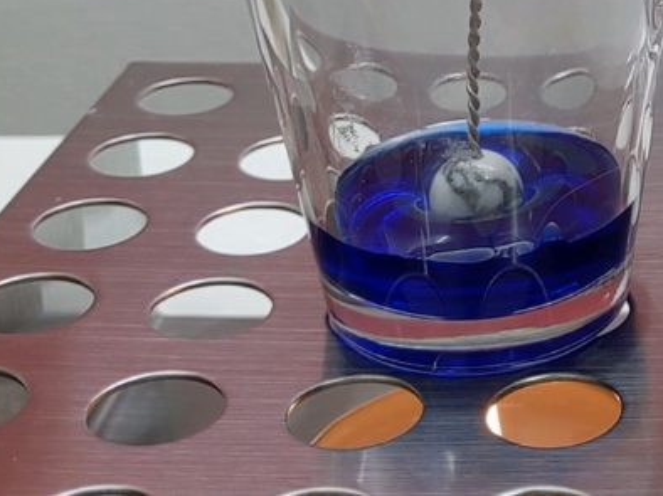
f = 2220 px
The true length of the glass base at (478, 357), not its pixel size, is 3.8 cm.
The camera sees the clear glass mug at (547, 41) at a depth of 28.8 cm.
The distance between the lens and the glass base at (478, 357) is 29.9 cm.
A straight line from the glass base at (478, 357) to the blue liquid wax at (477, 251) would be 1.7 cm long.
